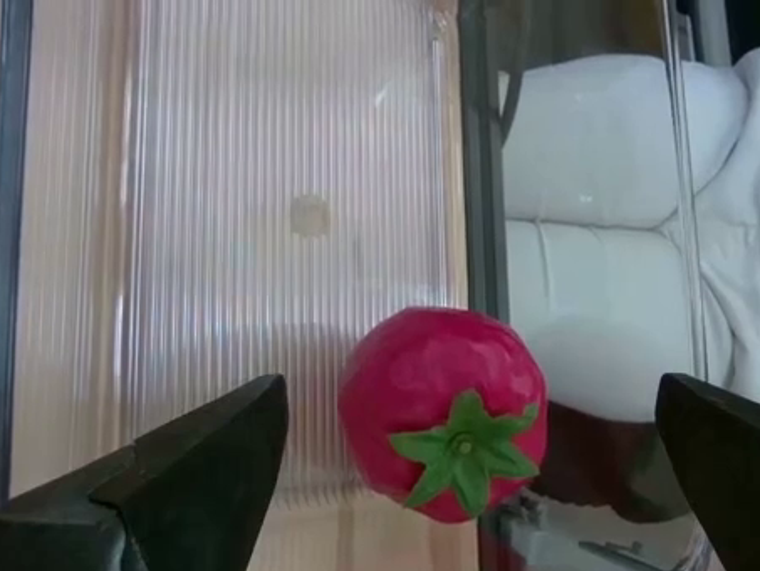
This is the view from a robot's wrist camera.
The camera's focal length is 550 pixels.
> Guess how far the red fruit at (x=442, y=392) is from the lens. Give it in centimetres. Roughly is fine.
The camera is 14 cm from the red fruit at (x=442, y=392).
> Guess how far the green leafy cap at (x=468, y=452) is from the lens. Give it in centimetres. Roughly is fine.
The camera is 15 cm from the green leafy cap at (x=468, y=452).
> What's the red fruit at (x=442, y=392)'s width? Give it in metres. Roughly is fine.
0.06 m
